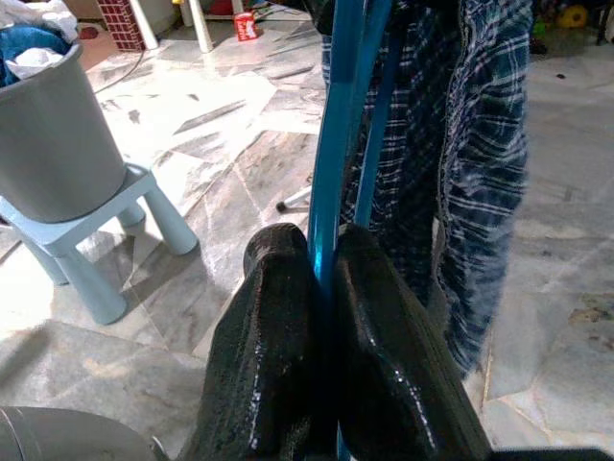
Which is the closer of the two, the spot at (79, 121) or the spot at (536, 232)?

The spot at (79, 121)

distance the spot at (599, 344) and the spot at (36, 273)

1479 mm

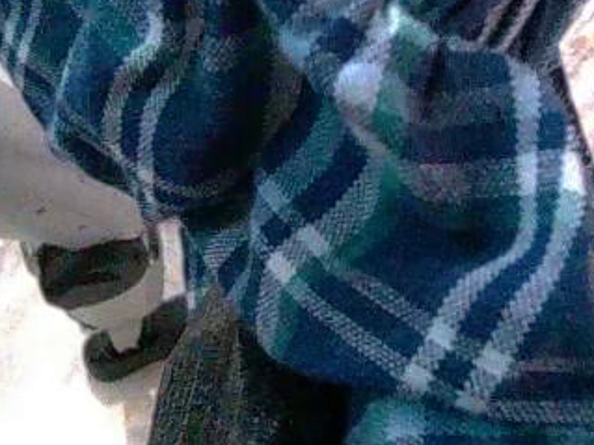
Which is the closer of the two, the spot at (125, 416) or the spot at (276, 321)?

The spot at (276, 321)

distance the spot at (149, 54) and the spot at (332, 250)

23 mm

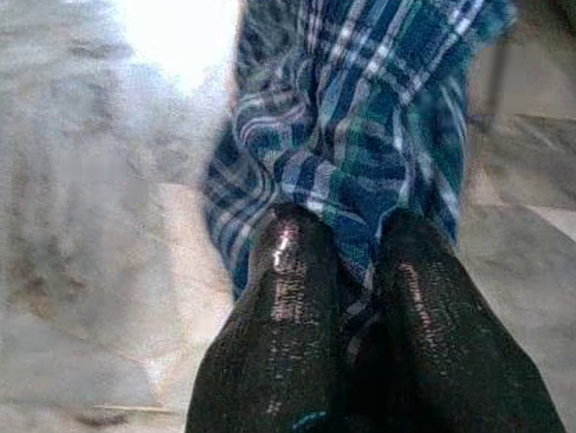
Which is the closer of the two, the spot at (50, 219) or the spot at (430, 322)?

The spot at (430, 322)

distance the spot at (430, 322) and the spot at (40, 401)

993 mm

